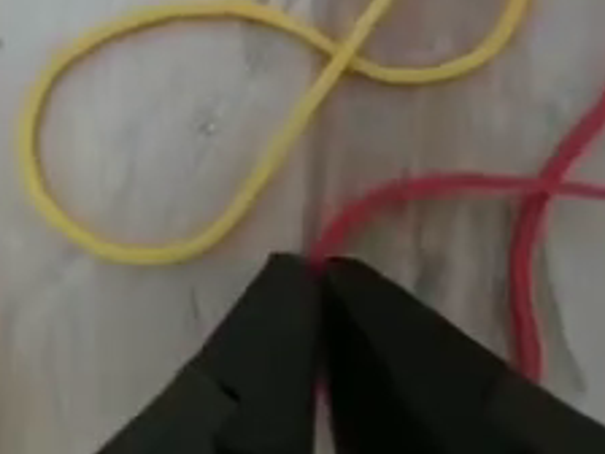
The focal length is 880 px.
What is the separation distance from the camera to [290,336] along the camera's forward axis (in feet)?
0.27

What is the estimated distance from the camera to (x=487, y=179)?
10.4 centimetres

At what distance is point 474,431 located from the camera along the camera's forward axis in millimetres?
67

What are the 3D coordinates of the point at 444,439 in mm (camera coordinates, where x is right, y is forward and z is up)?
(10, 66, -15)

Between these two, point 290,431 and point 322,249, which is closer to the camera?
point 290,431

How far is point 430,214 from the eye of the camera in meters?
0.10

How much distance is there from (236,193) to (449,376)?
0.04 metres

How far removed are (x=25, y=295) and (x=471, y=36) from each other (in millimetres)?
60

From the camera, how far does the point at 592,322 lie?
0.11 meters

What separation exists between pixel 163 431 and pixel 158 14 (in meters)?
0.05

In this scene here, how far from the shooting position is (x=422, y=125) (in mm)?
103

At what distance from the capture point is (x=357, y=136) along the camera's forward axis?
0.10m

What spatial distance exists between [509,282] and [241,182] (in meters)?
0.03

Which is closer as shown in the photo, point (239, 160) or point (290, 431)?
point (290, 431)

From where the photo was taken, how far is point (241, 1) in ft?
0.32

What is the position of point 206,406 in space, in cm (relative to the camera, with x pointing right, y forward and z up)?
(-0.7, 6.8, -1.4)

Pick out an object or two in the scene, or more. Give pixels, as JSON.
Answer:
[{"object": "yellow rubber band", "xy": [293, 44]}]
